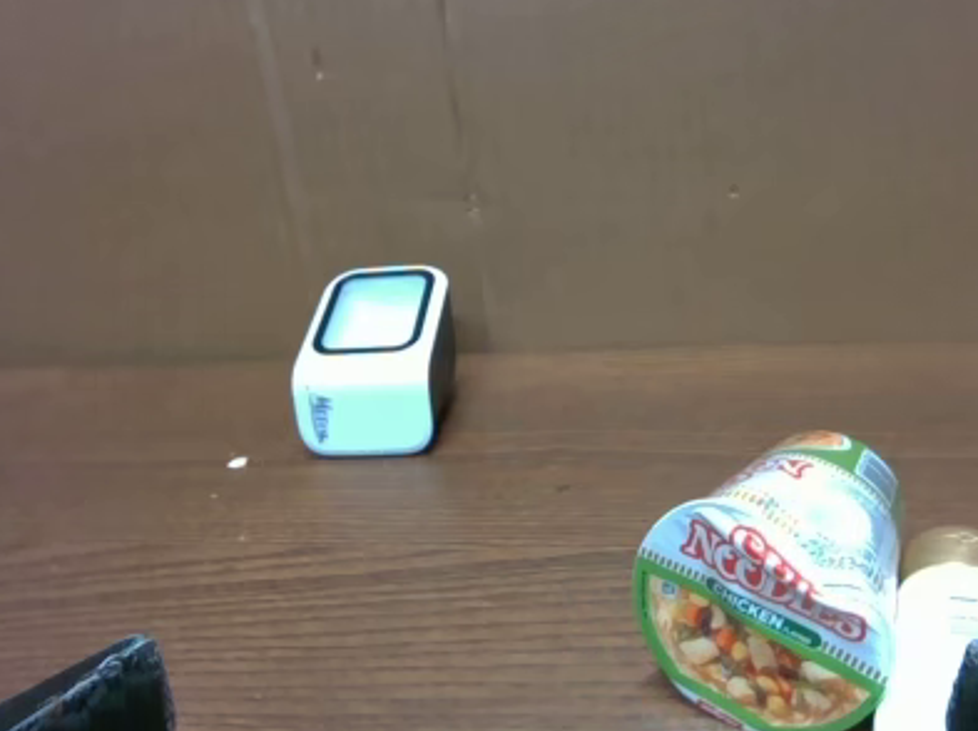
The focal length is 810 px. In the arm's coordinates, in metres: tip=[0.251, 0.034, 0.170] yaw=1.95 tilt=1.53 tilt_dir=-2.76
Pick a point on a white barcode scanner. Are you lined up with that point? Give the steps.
White barcode scanner: at (377, 356)
Going straight down, the gripper lands: below the picture
Error right in the picture ~ -0.126 m
Error up in the picture ~ 0.388 m
Picture right, in the arm's axes = (cos(yaw), sin(yaw)) = (cos(1.95), sin(1.95)) = (-0.370, 0.929)
Picture up, in the arm's axes = (-sin(yaw), cos(yaw)) = (-0.929, -0.370)
Move = error right * picture right + error up * picture up = -0.126 * (-0.370, 0.929) + 0.388 * (-0.929, -0.370) = (-0.314, -0.261) m
Goal = tip + move = (0.251, 0.034) + (-0.314, -0.261) = (-0.063, -0.227) m
Length of the move = sqrt((-0.314)**2 + (-0.261)**2) = 0.408 m
Lined up (within 0.02 m)? 0.408 >= 0.02, so no
